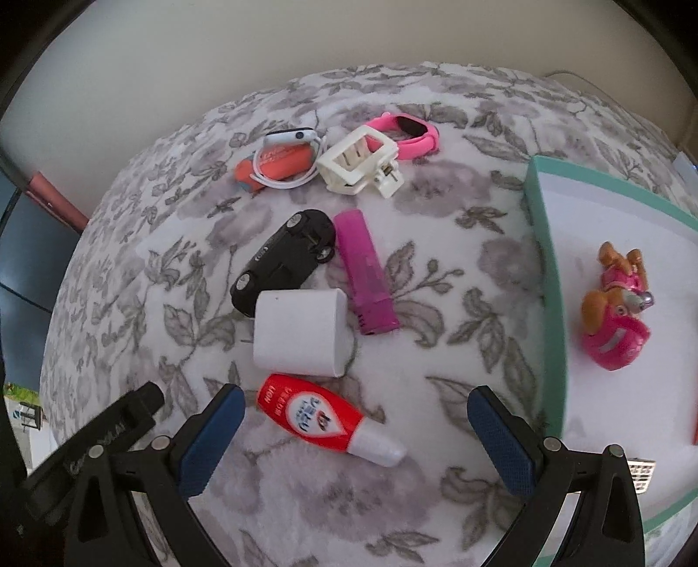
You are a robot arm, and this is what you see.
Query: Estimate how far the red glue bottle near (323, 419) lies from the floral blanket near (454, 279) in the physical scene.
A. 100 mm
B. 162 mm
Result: A. 100 mm
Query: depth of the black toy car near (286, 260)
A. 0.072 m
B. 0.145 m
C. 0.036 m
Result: B. 0.145 m
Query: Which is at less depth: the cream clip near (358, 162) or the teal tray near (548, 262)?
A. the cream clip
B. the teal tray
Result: B. the teal tray
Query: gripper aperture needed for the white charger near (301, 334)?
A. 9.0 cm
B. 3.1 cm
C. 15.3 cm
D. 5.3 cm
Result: D. 5.3 cm
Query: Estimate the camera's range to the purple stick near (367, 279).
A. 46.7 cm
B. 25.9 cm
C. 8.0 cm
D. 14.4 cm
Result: D. 14.4 cm
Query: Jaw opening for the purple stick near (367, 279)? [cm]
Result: 2.0 cm
